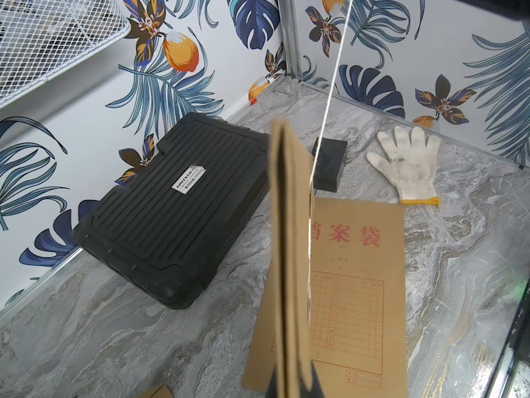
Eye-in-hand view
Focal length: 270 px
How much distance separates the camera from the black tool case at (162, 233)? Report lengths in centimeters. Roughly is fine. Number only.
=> 47
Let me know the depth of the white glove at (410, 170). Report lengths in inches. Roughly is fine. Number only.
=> 22
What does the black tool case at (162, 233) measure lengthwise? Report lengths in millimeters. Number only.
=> 351
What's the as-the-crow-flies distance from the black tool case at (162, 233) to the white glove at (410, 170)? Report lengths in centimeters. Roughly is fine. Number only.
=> 50
